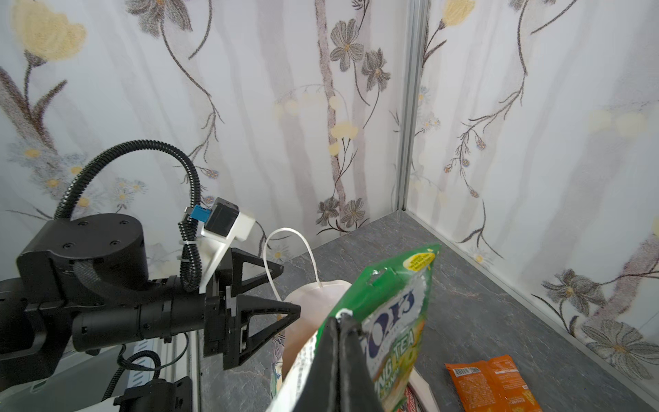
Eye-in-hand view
Prompt: Say how far the surface at 512,170 is from the surface at 503,327.
Response: 13.1 inches

Prompt: In three-dimensional space, how far apart are the surface at 586,362 and the surface at 282,224?
Response: 29.0 inches

Prompt: camera to the surface at 540,77 distance pls
Response: 17.5 inches

Prompt: Tell me the distance between the camera and the surface at 113,332.
Response: 8.7 inches

Prompt: What's the camera depth reading for the surface at 586,362?
Response: 18.1 inches

Prompt: Quick one: the surface at 282,224 or the surface at 233,392, which is farther out from the camera?
Response: the surface at 282,224

Prompt: I want to know how far the surface at 233,392 is from the surface at 540,77.
Response: 32.6 inches

